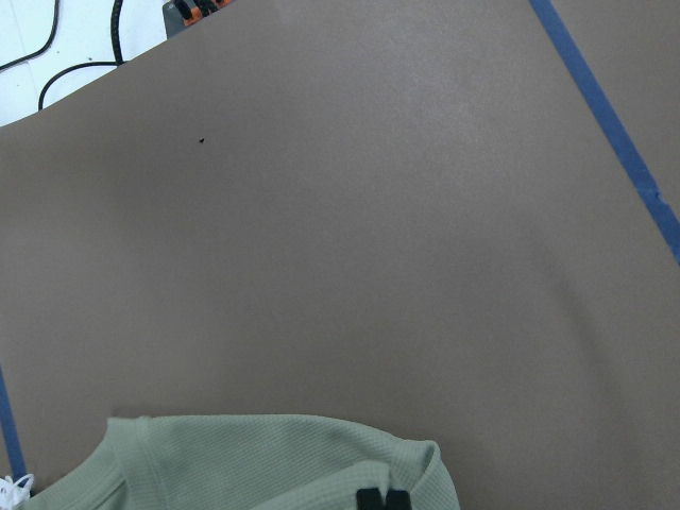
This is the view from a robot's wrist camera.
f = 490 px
point [507, 418] distance from lens: 25.1 centimetres.
point [463, 133] depth estimate: 27.8 centimetres.
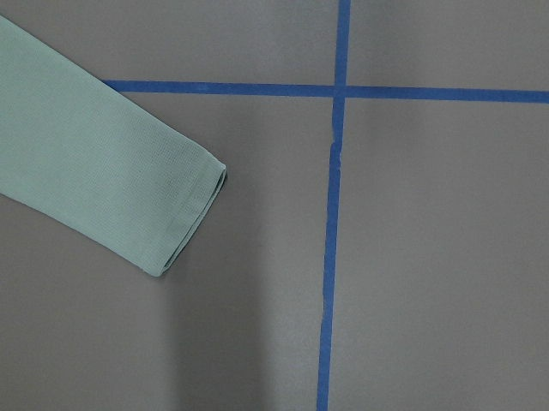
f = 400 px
point [211, 18] distance from lens: 34.7 centimetres.
point [413, 211] depth estimate: 34.6 centimetres.
